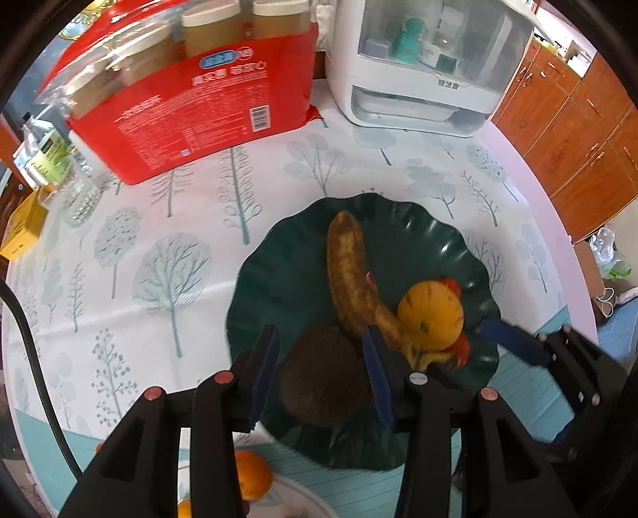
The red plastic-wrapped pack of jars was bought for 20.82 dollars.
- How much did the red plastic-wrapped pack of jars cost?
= The pack of jars cost 20.82 dollars.
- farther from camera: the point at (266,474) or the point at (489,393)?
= point at (266,474)
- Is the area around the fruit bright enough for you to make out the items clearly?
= Yes, the area around the fruit is well lit and the items are clear.
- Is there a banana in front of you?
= Yes, there is a banana with brown spots on it.
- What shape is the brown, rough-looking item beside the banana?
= It is roundish, like a slightly uneven ball.
